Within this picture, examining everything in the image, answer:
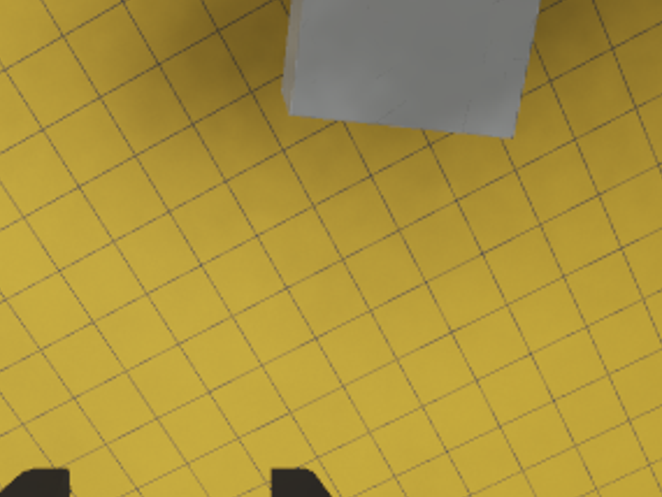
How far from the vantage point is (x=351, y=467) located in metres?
0.236

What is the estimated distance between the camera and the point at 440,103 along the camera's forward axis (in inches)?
6.82

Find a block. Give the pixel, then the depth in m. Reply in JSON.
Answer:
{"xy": [412, 22], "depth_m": 0.168}

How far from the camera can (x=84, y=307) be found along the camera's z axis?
215 millimetres

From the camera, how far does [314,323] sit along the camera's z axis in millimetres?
222

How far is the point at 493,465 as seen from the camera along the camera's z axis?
0.788ft
